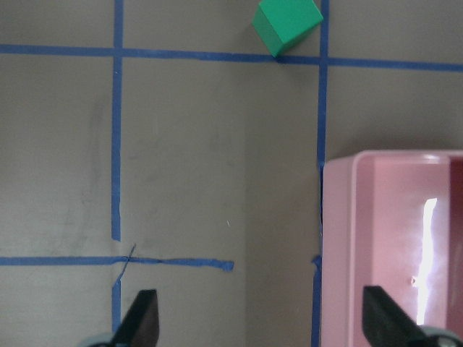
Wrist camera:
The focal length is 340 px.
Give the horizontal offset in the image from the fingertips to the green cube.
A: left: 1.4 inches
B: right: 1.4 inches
B
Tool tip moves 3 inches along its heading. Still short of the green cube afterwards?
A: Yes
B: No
A
